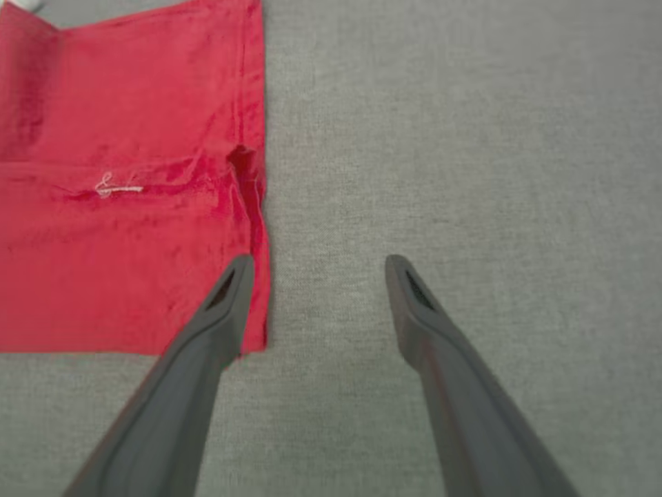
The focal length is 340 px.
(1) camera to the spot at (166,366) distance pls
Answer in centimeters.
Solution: 6.8 centimeters
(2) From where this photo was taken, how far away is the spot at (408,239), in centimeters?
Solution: 16.9 centimeters
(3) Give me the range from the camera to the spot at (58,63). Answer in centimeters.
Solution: 22.1 centimeters
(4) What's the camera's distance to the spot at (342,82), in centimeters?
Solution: 20.1 centimeters
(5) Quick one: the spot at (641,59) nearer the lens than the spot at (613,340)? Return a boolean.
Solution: false
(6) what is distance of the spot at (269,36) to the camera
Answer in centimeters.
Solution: 22.0 centimeters
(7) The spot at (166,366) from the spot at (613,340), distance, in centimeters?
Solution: 18.5 centimeters
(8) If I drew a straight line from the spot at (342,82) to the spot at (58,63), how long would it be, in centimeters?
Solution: 20.1 centimeters
